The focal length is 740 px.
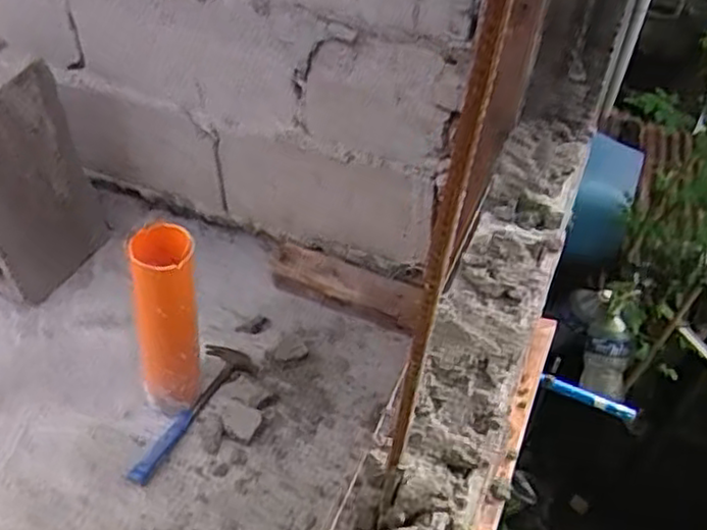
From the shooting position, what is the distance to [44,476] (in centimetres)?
106.1

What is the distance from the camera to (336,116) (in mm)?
1136

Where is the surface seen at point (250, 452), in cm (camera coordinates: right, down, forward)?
(-15.5, 28.1, 111.3)

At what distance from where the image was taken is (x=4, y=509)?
3.363ft

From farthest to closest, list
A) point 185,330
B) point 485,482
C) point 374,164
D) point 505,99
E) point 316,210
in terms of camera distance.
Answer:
point 316,210 → point 374,164 → point 185,330 → point 505,99 → point 485,482

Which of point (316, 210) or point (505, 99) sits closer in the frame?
point (505, 99)

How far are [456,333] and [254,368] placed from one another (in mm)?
598

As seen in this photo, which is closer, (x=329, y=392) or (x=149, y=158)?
(x=329, y=392)

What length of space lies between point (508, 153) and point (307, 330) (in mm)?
522

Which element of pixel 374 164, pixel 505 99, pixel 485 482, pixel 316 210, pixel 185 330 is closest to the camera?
pixel 485 482

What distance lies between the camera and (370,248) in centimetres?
131.7

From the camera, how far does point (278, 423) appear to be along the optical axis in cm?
115.2

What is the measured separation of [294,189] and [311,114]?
16.9cm

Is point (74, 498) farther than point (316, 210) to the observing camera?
No

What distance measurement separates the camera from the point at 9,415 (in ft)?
3.751

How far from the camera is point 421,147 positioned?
111.1 centimetres

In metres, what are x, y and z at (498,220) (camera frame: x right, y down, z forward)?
(0.164, -0.050, 0.843)

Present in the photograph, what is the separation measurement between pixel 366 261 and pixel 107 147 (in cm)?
54.2

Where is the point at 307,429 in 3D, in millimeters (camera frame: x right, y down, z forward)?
(-72, 257, 1157)

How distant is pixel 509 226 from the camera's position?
2.739 feet

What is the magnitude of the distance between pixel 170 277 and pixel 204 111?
0.395 meters

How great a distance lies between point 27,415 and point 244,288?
408 millimetres

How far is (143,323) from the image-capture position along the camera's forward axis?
40.56 inches
